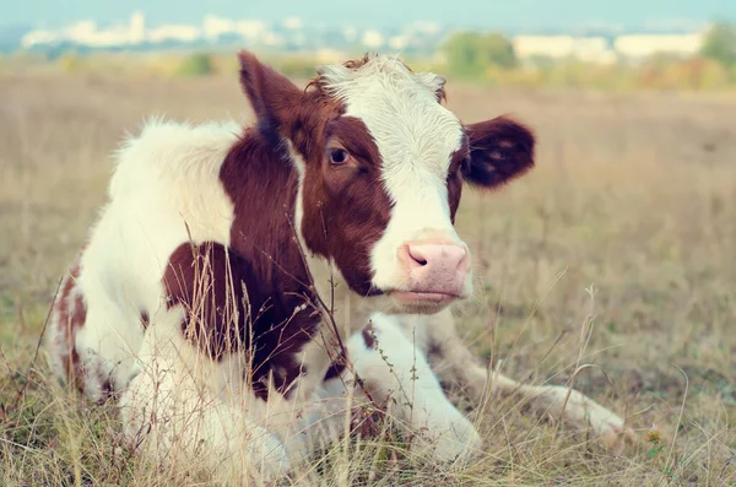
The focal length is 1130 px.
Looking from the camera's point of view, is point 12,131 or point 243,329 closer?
point 243,329

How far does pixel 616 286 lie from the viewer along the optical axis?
9.23 m

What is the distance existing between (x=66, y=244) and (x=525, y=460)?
6.38 m

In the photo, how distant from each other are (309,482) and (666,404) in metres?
2.49

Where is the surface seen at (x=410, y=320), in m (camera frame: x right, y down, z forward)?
(0.23, 0.42, 6.14)

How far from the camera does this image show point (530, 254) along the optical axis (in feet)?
33.6

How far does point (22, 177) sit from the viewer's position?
43.7ft

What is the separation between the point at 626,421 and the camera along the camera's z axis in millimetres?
5344

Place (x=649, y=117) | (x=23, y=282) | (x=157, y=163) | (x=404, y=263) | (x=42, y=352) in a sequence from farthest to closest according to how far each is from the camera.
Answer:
(x=649, y=117) → (x=23, y=282) → (x=42, y=352) → (x=157, y=163) → (x=404, y=263)

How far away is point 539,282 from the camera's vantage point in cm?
894

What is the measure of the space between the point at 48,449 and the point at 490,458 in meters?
1.74

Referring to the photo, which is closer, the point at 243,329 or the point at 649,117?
the point at 243,329

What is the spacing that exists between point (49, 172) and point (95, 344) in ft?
29.6

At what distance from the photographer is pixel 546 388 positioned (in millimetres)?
5738

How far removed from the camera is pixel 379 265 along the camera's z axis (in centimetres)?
416

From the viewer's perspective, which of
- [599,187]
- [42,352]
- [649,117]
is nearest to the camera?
[42,352]

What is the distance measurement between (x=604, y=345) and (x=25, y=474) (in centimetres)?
426

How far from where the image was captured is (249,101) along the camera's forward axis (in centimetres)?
466

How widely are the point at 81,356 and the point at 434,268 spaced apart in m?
2.15

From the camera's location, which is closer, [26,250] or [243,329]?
[243,329]

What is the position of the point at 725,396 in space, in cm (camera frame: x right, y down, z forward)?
(206, 88, 650)

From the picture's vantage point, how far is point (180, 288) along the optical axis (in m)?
4.61

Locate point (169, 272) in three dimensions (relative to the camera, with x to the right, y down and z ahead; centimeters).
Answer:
(-82, 12, 470)
